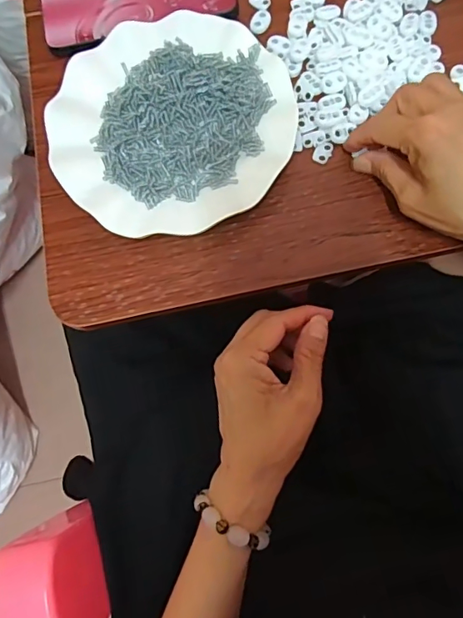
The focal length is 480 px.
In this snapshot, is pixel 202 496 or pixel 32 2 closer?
pixel 202 496

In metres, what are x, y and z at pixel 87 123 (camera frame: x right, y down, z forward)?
(-0.112, -0.146, 0.372)

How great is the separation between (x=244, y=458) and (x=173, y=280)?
13.3cm

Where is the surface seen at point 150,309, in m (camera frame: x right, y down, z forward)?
(-0.058, -0.001, 0.350)

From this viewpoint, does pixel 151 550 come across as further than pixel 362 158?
Yes

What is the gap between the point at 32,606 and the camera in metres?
0.343

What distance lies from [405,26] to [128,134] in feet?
0.792

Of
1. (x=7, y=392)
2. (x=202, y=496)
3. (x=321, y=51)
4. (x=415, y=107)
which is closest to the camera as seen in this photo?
(x=415, y=107)

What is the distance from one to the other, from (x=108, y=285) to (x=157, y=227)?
0.188 feet

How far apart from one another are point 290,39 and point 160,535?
419 mm

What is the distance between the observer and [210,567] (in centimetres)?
30.9

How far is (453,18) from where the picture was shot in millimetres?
374

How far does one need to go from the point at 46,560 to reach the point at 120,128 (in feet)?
1.033

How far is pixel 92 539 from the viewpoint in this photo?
0.417m

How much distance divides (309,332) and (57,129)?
24.4 cm

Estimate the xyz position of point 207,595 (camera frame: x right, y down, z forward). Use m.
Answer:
(-0.014, 0.173, 0.308)

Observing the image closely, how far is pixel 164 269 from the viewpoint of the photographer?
0.358 m

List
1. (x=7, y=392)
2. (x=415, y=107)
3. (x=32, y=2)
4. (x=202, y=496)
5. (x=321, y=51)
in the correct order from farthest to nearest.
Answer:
1. (x=7, y=392)
2. (x=32, y=2)
3. (x=321, y=51)
4. (x=202, y=496)
5. (x=415, y=107)

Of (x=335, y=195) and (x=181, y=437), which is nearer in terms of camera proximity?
(x=335, y=195)

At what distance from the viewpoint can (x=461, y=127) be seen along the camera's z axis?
0.276 meters

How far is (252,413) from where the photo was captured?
0.309m

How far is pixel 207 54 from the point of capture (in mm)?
372

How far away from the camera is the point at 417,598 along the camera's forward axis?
373mm
